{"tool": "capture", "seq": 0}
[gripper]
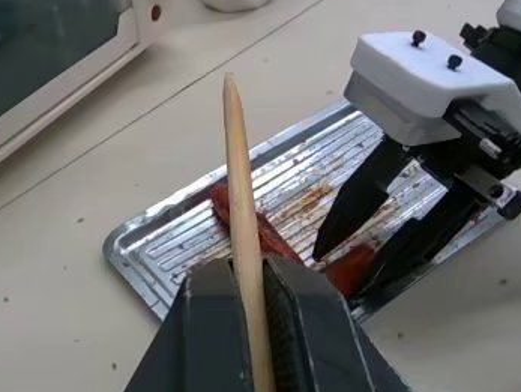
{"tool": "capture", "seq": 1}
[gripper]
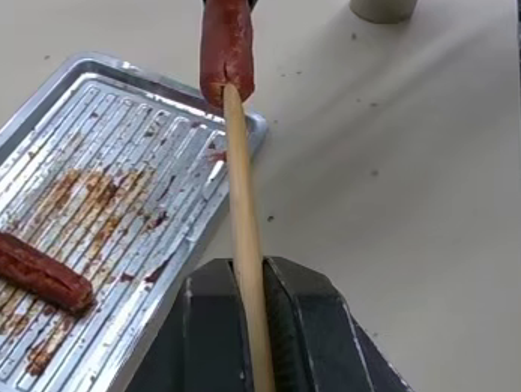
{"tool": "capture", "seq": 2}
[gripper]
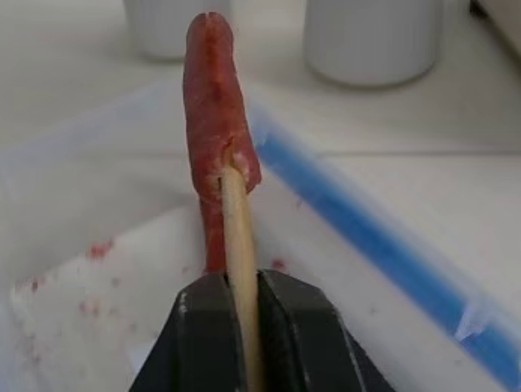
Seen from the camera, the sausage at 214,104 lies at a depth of 0.14 metres.
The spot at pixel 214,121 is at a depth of 0.14 metres.
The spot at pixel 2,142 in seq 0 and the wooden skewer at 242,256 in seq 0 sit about 0.32 metres from each other.
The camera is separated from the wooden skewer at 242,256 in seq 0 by 0.09 metres.
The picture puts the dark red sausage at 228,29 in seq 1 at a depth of 0.17 metres.
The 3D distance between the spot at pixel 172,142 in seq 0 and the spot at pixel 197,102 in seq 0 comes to 0.05 metres.
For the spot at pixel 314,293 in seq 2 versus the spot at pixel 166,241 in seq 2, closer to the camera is the spot at pixel 314,293 in seq 2.
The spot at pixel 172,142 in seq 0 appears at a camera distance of 0.42 metres.
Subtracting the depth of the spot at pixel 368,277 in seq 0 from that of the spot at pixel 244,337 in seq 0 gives -0.23 metres.
